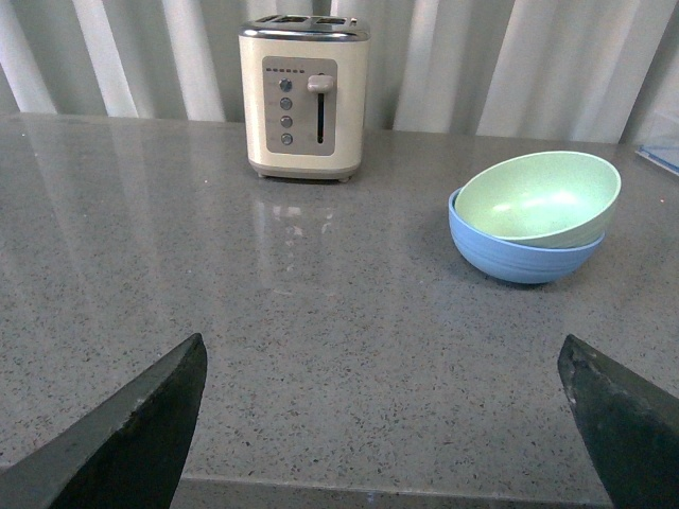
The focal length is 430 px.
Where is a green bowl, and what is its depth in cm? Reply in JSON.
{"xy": [539, 197], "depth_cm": 42.5}
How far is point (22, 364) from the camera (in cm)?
28.5
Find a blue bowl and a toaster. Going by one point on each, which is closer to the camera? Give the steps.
Blue bowl: pixel (519, 256), depth ≈ 33.8 cm
Toaster: pixel (307, 94), depth ≈ 48.7 cm
Compare the depths: 33.8 < 48.7
Closer to the camera: blue bowl
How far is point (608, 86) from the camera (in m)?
0.724
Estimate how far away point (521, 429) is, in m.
0.256
